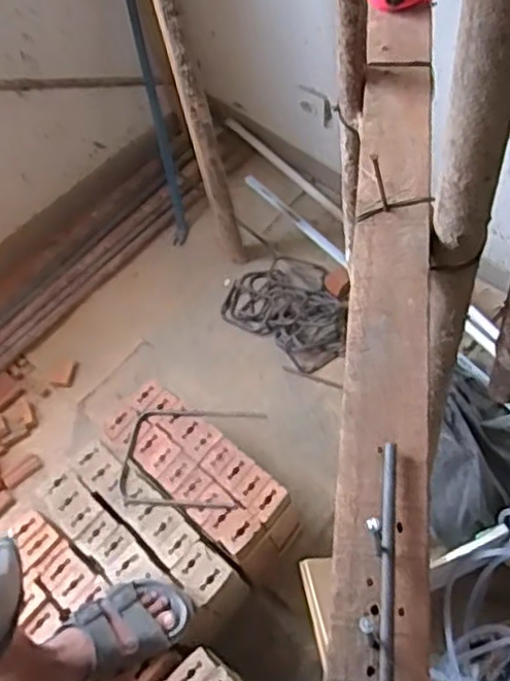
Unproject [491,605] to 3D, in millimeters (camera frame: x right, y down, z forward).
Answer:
(397, 435, 1207)

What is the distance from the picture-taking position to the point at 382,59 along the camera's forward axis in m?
0.621

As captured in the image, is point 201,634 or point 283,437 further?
point 283,437

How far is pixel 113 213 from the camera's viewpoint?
1.786 m

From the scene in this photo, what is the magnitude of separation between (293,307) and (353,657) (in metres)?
1.213

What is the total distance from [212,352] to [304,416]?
0.823 feet

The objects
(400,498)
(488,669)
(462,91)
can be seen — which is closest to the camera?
(462,91)

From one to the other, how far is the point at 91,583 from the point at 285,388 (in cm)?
55.2

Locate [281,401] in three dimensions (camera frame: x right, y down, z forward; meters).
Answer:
(0.062, 0.124, 1.552)

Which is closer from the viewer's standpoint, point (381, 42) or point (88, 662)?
point (381, 42)

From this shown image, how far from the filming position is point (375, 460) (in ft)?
1.525

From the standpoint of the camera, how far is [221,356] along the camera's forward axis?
160.7cm

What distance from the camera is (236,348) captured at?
5.272 feet

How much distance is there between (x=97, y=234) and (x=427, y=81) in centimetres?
129.3

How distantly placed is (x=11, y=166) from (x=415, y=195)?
1.263m

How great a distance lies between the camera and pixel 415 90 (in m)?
0.593

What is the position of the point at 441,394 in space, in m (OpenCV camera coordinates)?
(0.197, 0.054, 0.745)

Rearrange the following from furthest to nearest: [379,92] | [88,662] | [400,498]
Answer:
[88,662] > [379,92] > [400,498]

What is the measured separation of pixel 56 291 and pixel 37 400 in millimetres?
261

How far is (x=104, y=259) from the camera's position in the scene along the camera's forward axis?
1.759m

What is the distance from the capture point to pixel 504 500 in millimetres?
1199

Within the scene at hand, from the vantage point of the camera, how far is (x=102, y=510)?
48.74 inches

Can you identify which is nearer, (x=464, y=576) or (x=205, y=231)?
(x=464, y=576)
